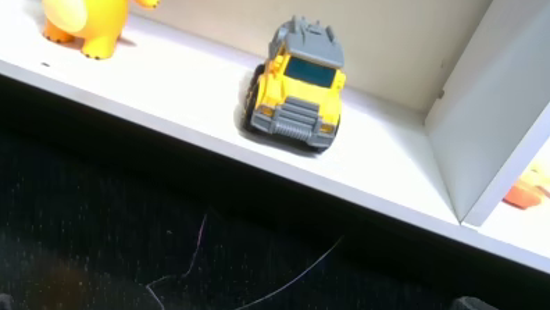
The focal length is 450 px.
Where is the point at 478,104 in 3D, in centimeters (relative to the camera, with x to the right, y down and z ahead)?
(15.1, -3.7, 37.2)

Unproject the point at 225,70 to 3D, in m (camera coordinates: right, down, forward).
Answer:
(-0.046, -0.077, 0.416)

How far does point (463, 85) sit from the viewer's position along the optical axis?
0.418 m

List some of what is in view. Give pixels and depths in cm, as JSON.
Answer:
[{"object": "yellow truck", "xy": [296, 84], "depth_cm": 30.6}]

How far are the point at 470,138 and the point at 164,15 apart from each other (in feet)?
1.013

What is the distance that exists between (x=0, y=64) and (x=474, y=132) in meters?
0.349

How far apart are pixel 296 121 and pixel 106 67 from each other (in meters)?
0.159

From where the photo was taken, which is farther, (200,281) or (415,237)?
(415,237)

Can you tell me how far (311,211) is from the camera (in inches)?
17.29

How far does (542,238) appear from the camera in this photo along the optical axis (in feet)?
1.126

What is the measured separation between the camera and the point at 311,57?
302mm

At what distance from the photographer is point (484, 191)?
0.310m

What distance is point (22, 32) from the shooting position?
35.1 centimetres

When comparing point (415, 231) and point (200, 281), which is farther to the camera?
point (415, 231)

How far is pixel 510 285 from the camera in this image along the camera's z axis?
0.448m

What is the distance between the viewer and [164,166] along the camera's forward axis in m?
0.421

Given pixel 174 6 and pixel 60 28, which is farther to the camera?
pixel 174 6

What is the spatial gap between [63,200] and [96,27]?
137mm
